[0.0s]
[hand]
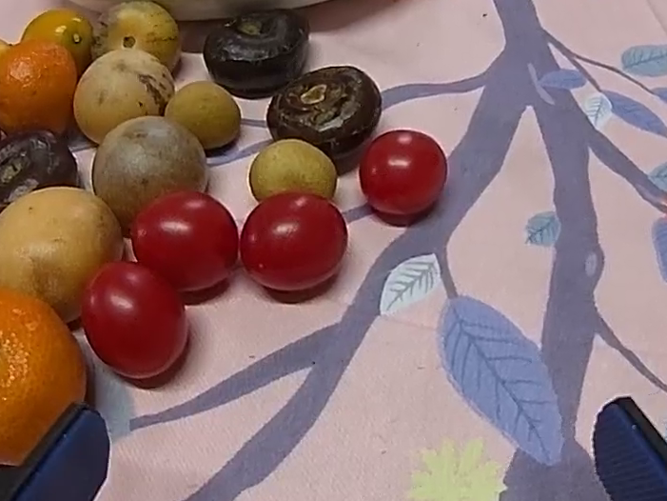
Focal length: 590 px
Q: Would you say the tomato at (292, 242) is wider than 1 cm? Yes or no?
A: yes
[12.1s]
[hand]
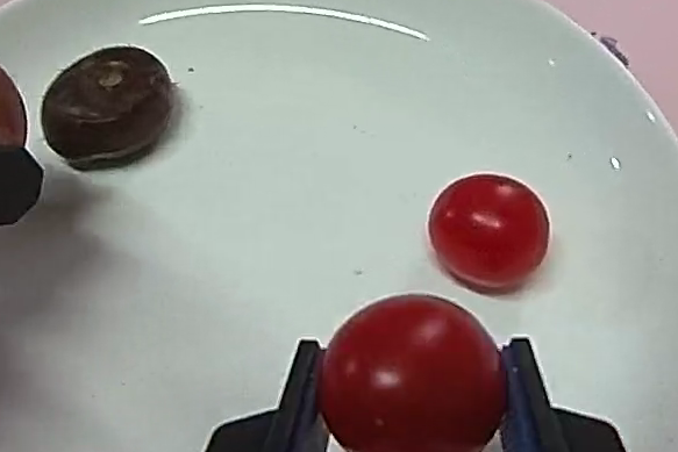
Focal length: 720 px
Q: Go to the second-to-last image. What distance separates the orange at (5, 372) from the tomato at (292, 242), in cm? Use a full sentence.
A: The Euclidean distance from the orange at (5, 372) to the tomato at (292, 242) measures 8.5 cm.
